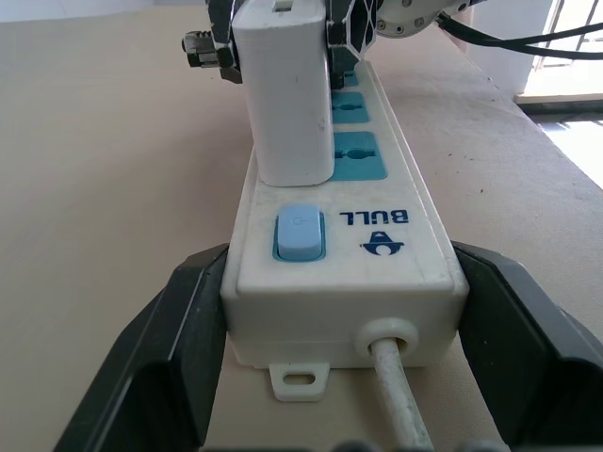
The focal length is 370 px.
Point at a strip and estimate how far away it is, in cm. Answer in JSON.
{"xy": [377, 245], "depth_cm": 9.3}
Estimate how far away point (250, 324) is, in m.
0.090
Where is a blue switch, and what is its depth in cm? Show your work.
Location: (298, 234)
Opposite edges: (275, 233), (323, 233)
Size in the image = 323 − 275 = 48 px
Actual size ≈ 1.2 cm
Depth = focal length × actual size / size in the image = 370 × 1.2 / 48 = 9.2 cm
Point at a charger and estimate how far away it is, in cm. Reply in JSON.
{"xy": [286, 94], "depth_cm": 9.6}
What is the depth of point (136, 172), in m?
0.195
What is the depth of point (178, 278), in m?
0.078
